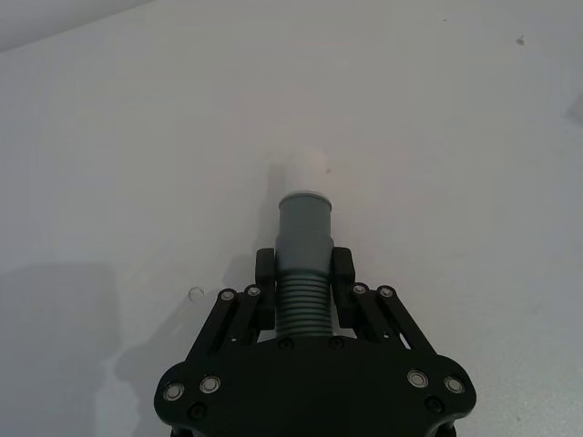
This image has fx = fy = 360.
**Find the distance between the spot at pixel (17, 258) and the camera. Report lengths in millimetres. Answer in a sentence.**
From the lens, the spot at pixel (17, 258) is about 193 millimeters away.

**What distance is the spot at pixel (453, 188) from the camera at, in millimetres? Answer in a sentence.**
The z-distance from the camera to the spot at pixel (453, 188) is 201 millimeters.

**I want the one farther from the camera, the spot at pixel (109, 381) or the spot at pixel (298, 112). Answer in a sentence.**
Given the spot at pixel (109, 381) and the spot at pixel (298, 112), the farther one from the lens is the spot at pixel (298, 112).

